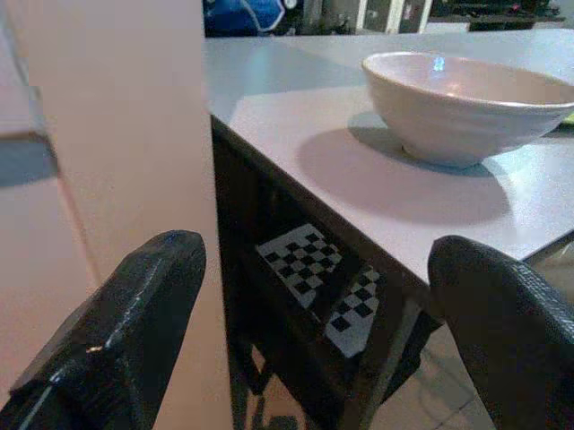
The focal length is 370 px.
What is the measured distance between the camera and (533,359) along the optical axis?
6.4cm

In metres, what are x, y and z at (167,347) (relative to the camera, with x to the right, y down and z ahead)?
(-0.025, 0.028, 0.075)

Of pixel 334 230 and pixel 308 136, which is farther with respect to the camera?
pixel 308 136

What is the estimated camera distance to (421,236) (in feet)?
0.784

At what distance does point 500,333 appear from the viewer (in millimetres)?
73

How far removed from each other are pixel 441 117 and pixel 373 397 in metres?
0.272

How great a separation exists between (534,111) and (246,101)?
27.9 centimetres

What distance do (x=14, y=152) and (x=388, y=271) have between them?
0.230m

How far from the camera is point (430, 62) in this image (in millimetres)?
361

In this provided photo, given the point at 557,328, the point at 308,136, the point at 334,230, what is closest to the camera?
the point at 557,328

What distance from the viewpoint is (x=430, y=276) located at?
0.104 m

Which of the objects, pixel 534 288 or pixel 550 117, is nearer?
pixel 534 288

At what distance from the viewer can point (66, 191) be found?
9.20 inches

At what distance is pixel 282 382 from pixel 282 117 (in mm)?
665

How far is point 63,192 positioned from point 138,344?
21.0cm

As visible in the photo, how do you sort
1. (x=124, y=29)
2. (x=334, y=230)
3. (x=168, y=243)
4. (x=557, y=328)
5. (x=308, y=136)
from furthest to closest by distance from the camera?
(x=308, y=136), (x=334, y=230), (x=124, y=29), (x=168, y=243), (x=557, y=328)

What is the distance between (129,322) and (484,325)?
0.071 m

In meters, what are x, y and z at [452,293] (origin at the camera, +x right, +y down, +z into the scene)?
(0.041, 0.020, 0.091)

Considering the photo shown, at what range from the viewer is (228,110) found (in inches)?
15.20

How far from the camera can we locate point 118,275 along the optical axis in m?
0.072

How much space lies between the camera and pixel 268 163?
307 millimetres

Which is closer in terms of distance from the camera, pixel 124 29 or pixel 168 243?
pixel 168 243

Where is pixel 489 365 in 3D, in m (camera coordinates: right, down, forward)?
(0.042, 0.032, 0.076)
